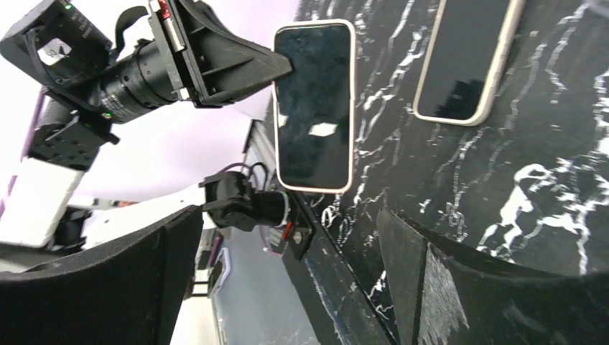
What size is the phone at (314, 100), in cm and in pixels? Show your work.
Real size: about 14.9 cm
Edge pixels: (314, 21), (314, 192)
Size in the image = 192 - 21 = 171 px
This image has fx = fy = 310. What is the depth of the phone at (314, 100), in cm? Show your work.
Distance from the camera = focal length * real size / size in the image = 310 * 14.9 / 171 = 27.0 cm
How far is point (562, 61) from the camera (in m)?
0.218
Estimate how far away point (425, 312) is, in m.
0.093
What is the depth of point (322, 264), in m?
0.456
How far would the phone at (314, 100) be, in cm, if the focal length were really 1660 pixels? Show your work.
Distance from the camera = focal length * real size / size in the image = 1660 * 14.9 / 171 = 144.6 cm
